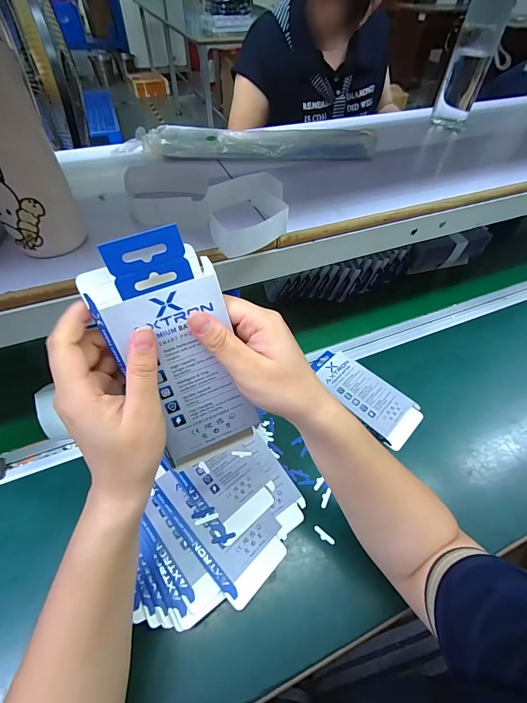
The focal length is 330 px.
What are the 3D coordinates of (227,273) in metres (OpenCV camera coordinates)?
(-0.039, -0.083, 0.353)

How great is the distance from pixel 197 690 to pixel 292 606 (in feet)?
0.359

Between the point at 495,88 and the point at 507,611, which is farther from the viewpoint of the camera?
the point at 495,88

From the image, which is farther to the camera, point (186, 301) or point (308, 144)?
point (308, 144)

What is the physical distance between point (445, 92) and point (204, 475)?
698 millimetres

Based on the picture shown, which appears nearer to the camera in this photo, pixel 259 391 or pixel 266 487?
pixel 259 391

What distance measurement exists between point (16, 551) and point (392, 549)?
1.315ft

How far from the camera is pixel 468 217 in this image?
17.62 inches

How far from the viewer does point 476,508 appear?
0.420m

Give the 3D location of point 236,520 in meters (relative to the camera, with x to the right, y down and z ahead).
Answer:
(-0.030, 0.188, 0.368)

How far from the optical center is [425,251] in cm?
62.6

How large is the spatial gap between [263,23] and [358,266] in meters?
0.667

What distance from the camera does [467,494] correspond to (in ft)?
1.409

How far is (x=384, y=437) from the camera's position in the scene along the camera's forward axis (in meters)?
0.450

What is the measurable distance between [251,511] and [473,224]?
481 millimetres

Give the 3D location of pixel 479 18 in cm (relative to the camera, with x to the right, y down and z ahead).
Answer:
(31.9, -49.0, 48.7)

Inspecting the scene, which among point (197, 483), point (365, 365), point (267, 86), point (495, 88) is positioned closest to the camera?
point (197, 483)

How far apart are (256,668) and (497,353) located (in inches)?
22.25

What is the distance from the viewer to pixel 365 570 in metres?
0.362

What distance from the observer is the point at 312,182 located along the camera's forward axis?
0.711m

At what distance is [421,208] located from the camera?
1.311ft

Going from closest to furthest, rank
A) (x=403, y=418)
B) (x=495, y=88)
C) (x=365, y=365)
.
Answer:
(x=403, y=418), (x=365, y=365), (x=495, y=88)

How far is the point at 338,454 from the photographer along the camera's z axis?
26.8 centimetres
